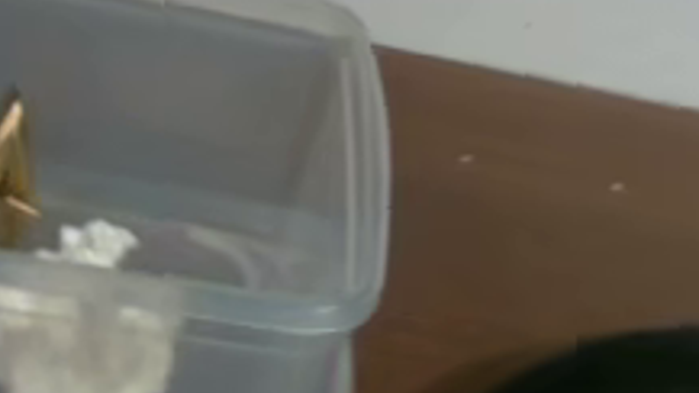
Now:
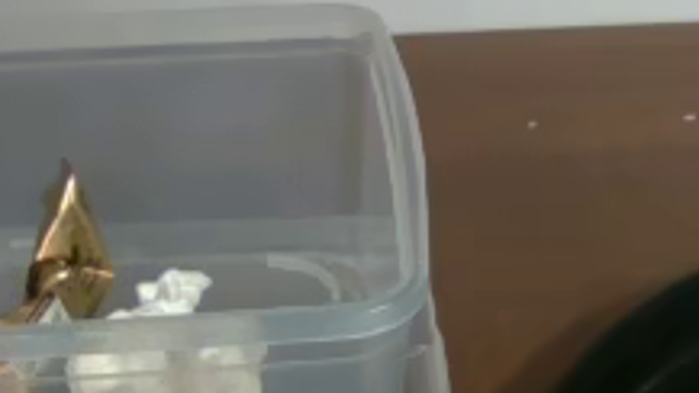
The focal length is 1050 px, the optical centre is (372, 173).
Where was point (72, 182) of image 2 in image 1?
[17, 110]
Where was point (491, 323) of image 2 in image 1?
[398, 344]
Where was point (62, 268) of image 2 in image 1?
out of view
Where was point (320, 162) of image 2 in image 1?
[266, 149]
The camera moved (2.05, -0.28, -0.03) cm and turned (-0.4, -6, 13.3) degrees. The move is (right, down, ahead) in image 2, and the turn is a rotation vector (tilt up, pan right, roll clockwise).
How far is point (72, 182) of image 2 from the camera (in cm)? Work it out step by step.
In image 1: (17, 110)
Lens distortion: small
Corrected for the turn = (17, 110) rotated by (0.4, 6, -13.3) degrees = (129, 173)
Parallax in x = 129 − 72 = 57 px
Pixels from centre = 129 − 372 = -243 px
Depth = (focal length × move right − pixels from centre × move ahead) ÷ parallax = (1050 × 2.05 − (-243) × (-0.03)) ÷ 57 = (2152.5 − 7.29) ÷ 57 = 2145.21 ÷ 57 = 37.6 cm
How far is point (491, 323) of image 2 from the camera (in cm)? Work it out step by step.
In image 1: (398, 344)
Lens distortion: small
Corrected for the turn = (398, 344) rotated by (0.4, 6, -13.3) degrees = (546, 315)
Parallax in x = 546 − 491 = 55 px
Pixels from centre = 546 − 372 = 174 px
Depth = (focal length × move right − pixels from centre × move ahead) ÷ parallax = (1050 × 2.05 − 174 × (-0.03)) ÷ 55 = (2152.5 − (-5.22)) ÷ 55 = 2157.72 ÷ 55 = 39.2 cm
